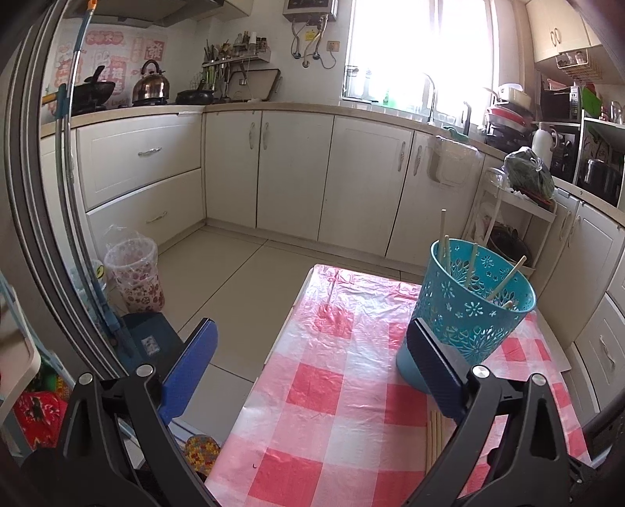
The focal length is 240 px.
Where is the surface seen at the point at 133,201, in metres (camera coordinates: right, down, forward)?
(-0.795, -0.236, 0.844)

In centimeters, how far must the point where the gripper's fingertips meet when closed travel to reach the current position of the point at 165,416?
9.2

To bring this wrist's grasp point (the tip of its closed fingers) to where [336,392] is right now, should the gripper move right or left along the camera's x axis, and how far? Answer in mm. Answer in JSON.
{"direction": "right", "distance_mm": 29}

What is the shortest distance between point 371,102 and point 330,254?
1.064 m

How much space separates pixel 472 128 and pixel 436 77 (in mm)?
439

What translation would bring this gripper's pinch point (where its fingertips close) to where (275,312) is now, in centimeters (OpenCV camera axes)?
(-13.7, 20.1, 80.0)

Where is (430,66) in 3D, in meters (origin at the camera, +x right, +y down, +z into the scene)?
(0.832, -1.299, 1.128)

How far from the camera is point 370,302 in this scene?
0.378 meters

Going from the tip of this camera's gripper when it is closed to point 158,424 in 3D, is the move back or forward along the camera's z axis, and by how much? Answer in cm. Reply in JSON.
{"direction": "back", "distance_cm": 8.9}

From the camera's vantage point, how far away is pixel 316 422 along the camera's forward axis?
201 millimetres

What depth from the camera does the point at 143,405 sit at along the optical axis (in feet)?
0.155

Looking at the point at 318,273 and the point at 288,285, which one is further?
the point at 288,285

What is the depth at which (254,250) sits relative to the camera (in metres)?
1.303

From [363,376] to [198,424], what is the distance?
554mm

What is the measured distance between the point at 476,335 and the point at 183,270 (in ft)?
3.897

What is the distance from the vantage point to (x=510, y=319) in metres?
0.148

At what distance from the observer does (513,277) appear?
0.680ft

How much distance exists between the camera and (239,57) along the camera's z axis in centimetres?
121.6

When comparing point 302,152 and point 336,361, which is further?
point 302,152

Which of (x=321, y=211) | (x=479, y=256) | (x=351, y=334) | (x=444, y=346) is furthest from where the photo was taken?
(x=321, y=211)

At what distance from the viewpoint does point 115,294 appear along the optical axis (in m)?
0.664

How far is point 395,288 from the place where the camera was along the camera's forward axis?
416 mm

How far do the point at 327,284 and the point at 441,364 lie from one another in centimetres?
33.0

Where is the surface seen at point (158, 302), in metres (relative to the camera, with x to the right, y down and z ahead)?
(-0.601, 0.193, 0.797)

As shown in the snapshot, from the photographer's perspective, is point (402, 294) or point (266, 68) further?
point (266, 68)

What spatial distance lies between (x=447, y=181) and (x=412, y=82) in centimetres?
94.1

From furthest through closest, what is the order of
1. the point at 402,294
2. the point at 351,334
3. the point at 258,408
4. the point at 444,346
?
the point at 402,294
the point at 351,334
the point at 258,408
the point at 444,346
